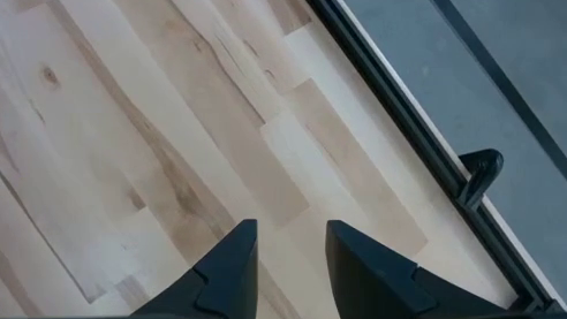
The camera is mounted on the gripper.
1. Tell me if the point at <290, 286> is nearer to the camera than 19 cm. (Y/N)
N.
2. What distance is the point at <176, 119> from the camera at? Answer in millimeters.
Roughly 373 mm.
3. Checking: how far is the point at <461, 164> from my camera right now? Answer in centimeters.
Roughly 43.7 cm.
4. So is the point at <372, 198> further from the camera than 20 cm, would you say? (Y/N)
Y.
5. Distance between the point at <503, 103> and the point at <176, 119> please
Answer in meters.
Roughly 1.567 m.
